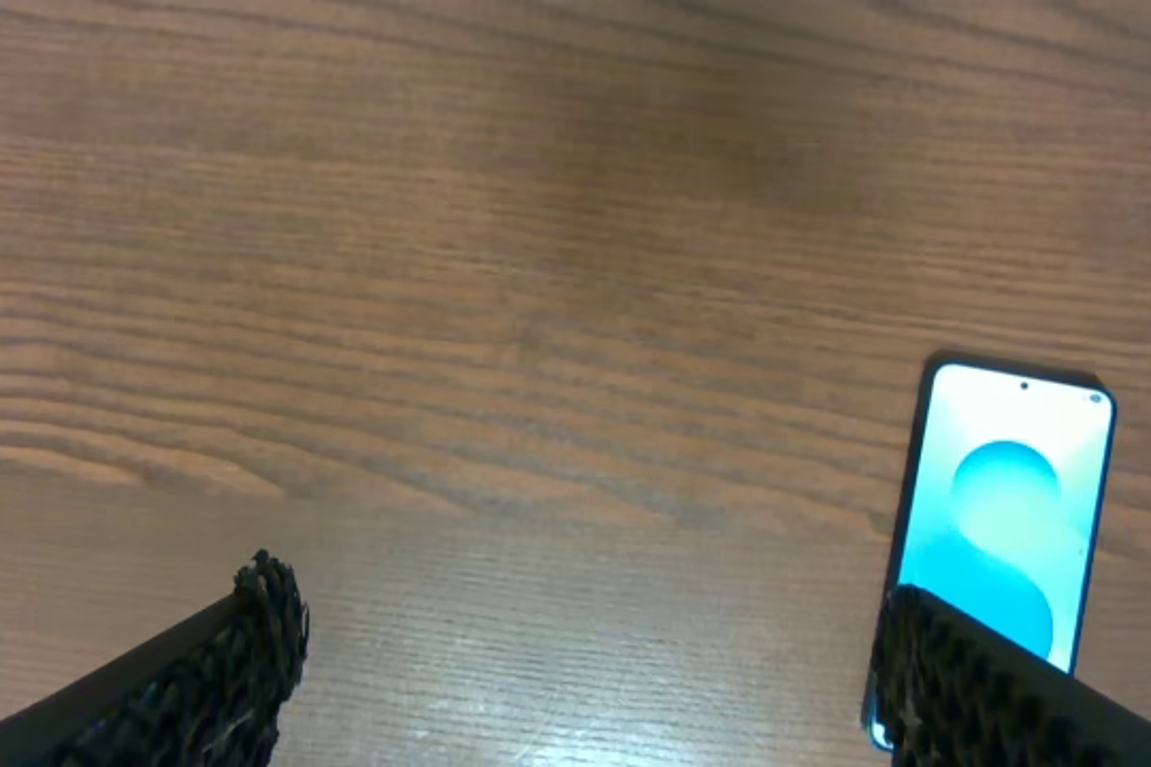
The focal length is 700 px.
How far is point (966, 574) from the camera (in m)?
0.273
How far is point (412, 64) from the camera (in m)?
0.291
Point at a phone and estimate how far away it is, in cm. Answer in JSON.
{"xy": [1013, 433], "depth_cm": 27.5}
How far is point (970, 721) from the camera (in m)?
0.076
